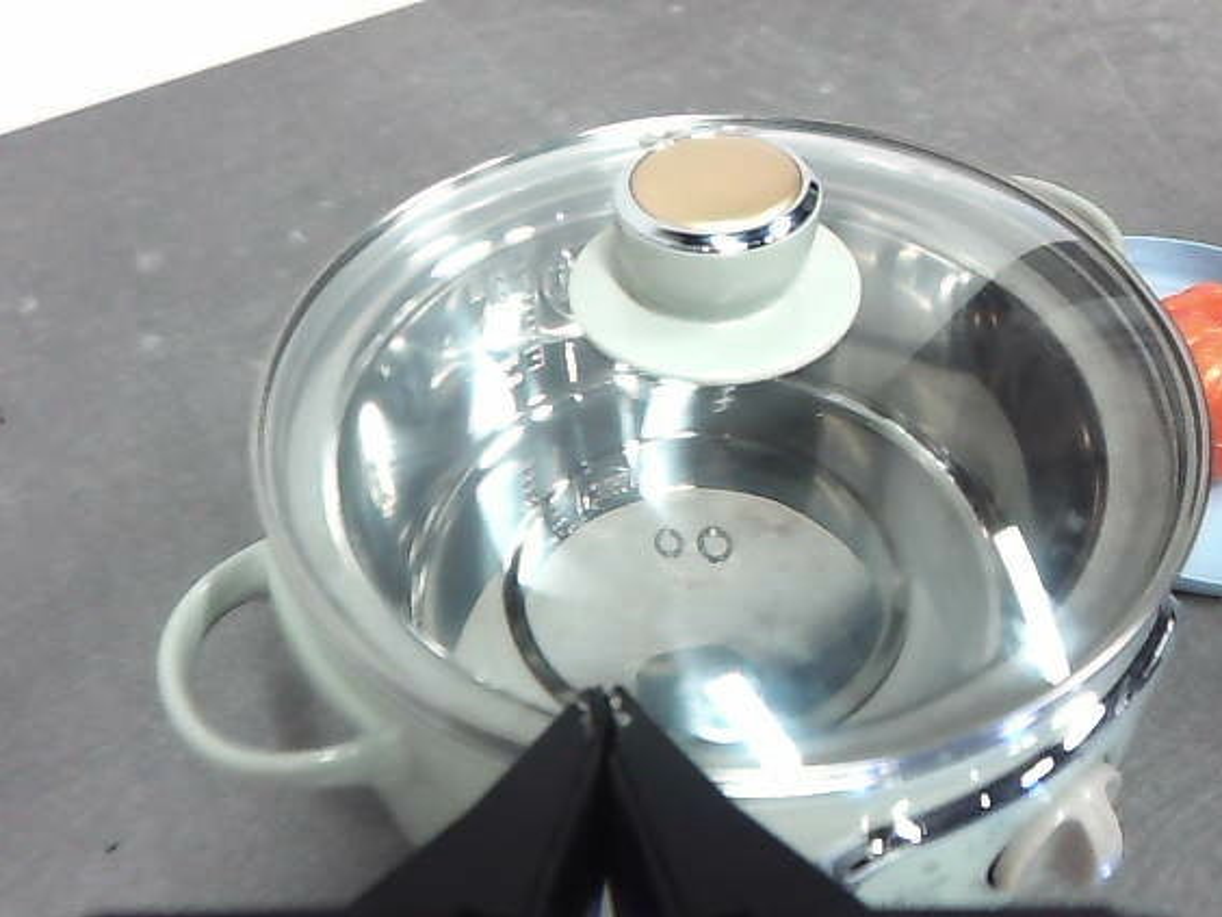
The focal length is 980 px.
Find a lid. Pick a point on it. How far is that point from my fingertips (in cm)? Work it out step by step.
Where the fingertips would meet: pixel (603, 720), depth ~ 13.3 cm
Lid: pixel (787, 432), depth ~ 37.0 cm
Forward = object depth - fingertip depth = 37.0 - 13.3 = 23.7 cm
Right of the fingertips ~ 6.9 cm
Down from the fingertips ~ -6.1 cm
Total distance = sqrt(forward**2 + right**2 + down**2) = sqrt(23.7**2 + 6.9**2 + (-6.1)**2) = 25.4 cm
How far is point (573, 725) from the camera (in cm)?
11.6
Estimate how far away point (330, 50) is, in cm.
69.9
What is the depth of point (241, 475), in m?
0.446
